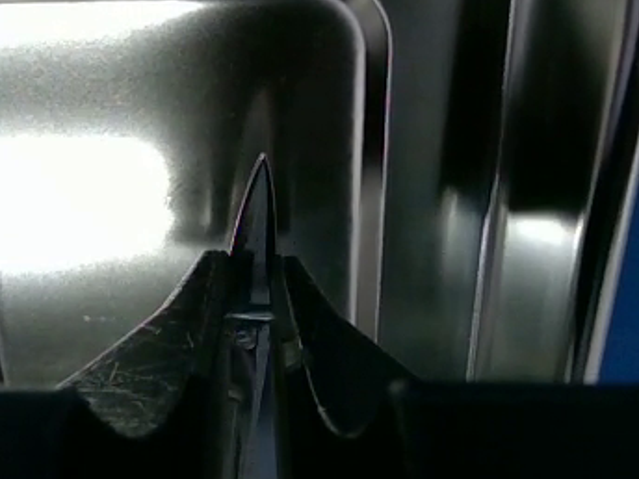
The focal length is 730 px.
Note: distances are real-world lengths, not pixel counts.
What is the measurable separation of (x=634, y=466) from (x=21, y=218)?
5.81 inches

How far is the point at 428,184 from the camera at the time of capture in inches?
6.28

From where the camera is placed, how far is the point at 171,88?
0.145m

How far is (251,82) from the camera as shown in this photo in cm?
14.5

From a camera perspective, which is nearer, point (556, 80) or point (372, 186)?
point (556, 80)

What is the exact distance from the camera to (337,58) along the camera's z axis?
144mm

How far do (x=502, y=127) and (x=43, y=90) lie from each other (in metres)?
0.095

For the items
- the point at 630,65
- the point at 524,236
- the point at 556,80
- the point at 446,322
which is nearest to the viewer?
the point at 630,65

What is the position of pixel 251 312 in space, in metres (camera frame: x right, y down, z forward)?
(-0.015, 0.016, 0.159)

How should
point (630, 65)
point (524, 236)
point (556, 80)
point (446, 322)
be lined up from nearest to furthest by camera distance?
point (630, 65) → point (556, 80) → point (524, 236) → point (446, 322)

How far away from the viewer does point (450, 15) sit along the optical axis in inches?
5.54

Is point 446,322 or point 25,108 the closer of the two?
point 25,108

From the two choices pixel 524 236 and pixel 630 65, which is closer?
pixel 630 65

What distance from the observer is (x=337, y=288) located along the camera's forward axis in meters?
0.171

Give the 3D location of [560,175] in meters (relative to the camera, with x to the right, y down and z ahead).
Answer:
(0.044, -0.012, 0.139)

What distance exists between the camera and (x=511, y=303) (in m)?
0.165

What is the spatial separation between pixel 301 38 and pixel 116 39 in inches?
1.45

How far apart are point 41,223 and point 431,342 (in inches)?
3.73

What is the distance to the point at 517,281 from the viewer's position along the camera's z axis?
0.162 metres

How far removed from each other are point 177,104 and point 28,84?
0.031 m

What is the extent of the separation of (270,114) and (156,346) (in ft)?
0.228

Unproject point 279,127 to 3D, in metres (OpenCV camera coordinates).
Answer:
(-0.008, -0.023, 0.150)

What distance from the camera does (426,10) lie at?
0.140 m
